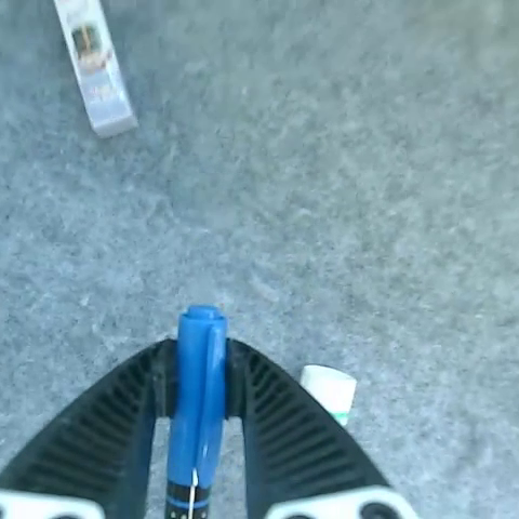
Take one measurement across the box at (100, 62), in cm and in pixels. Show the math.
Real size ≈ 1.7 cm
Edge pixels: (74, 71), (116, 57)
Size in the image = sqrt((116 - 74)^2 + (71 - 57)^2) = 44 px
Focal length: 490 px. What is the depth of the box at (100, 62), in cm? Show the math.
Depth = focal length * real size / size in the image = 490 * 1.7 / 44 = 18.9 cm
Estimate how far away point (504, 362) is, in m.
0.191
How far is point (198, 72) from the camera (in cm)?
19.2
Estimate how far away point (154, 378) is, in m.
0.115
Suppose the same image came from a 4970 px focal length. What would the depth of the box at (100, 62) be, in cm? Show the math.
Depth = focal length * real size / size in the image = 4970 * 1.7 / 44 = 192.0 cm
